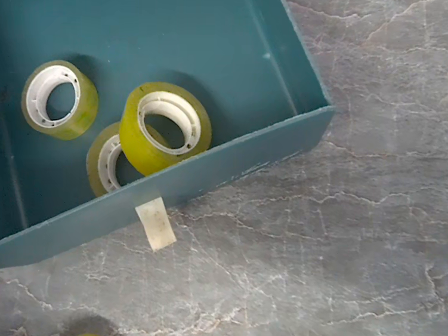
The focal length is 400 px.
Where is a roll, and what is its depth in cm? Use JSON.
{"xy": [55, 74], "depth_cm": 24.6}
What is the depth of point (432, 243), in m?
0.200
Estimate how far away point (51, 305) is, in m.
0.238
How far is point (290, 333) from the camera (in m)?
0.207
